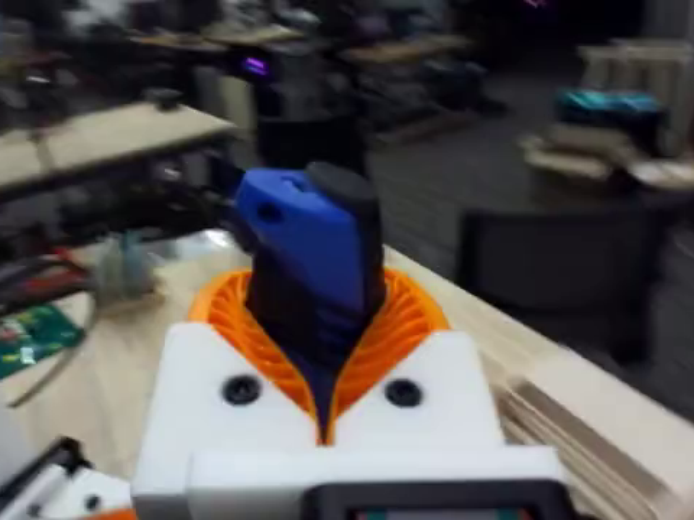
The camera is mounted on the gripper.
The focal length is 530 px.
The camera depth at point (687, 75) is 2.96 m.
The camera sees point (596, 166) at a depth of 3.03 m.
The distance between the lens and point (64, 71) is 4.91 m.
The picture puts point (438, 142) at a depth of 4.48 m.
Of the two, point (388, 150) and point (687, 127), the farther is point (388, 150).
